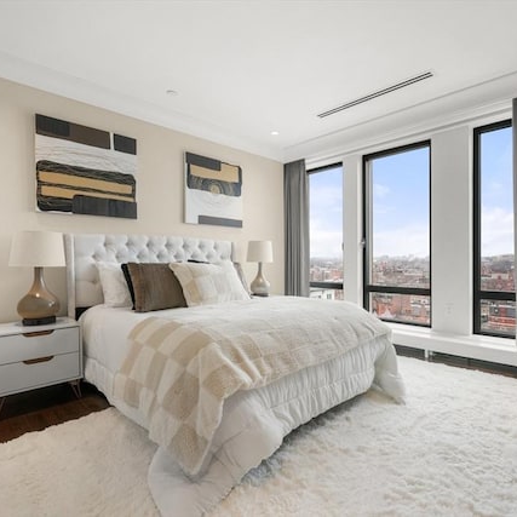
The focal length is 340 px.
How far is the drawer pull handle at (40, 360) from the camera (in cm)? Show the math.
Edges: (21, 362), (54, 357)
True span ≈ 23.6 cm
Span in the image = √((54 − 21)² + (362 − 357)²) = 33 px
Depth = focal length × true span ÷ span in the image = 340 × 23.6 ÷ 33 = 243.2 cm
